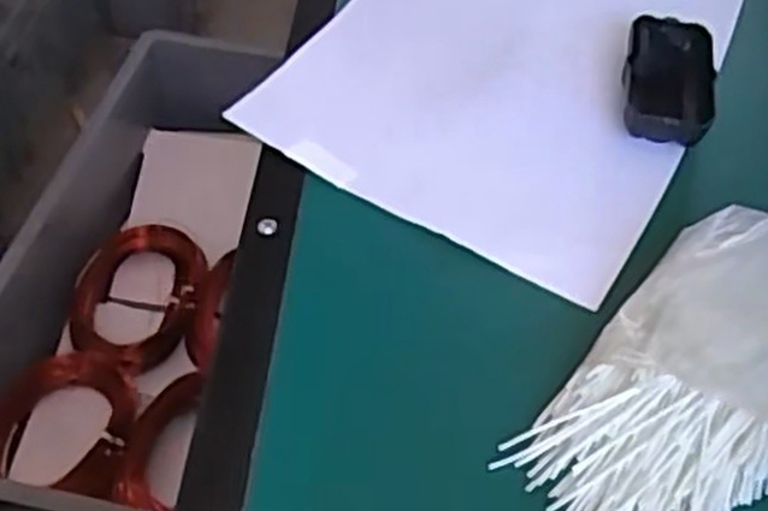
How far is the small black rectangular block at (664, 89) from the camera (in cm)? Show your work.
Endpoints: (670, 17), (670, 143)
Actual span ≈ 8.0 cm
Apparent span = 143 − 17 = 126 px
Focal length ≈ 910 px
Distance from the camera = focal length × actual span ÷ apparent span = 910 × 8.0 ÷ 126 = 57.8 cm
